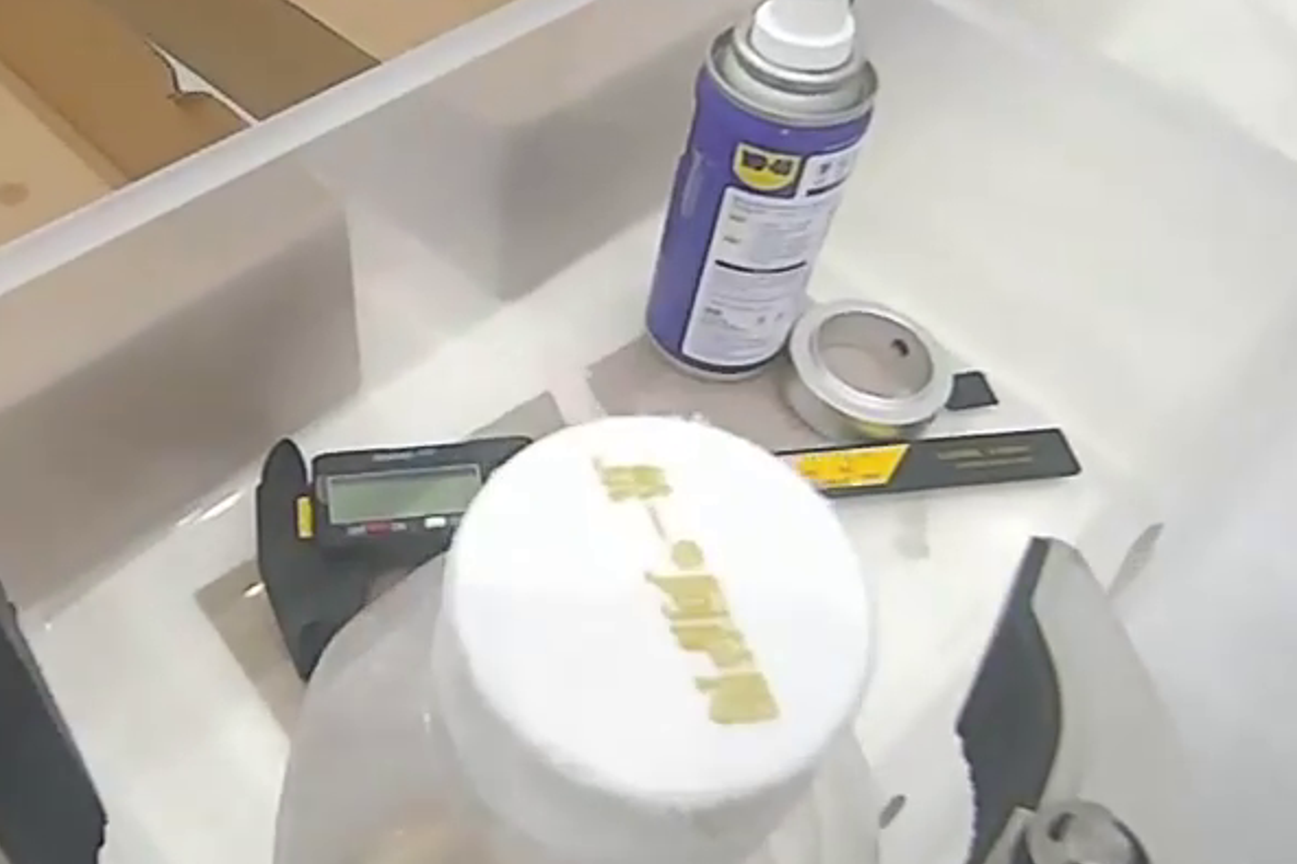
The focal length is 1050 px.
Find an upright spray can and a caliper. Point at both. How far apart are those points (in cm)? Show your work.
Upright spray can: pixel (762, 191), depth ~ 26.1 cm
Caliper: pixel (390, 506), depth ~ 26.7 cm
Gap in the image plane ~ 12.2 cm
Depth gap = 26.7 - 26.1 = 0.6 cm
Distance = sqrt(gap in the image plane**2 + depth gap**2) = sqrt(12.2**2 + 0.6**2) = 12.2 cm
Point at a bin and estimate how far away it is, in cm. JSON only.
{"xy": [92, 340], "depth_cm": 21.9}
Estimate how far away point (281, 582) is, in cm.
25.9
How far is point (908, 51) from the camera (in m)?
0.293
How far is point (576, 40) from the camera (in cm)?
27.4
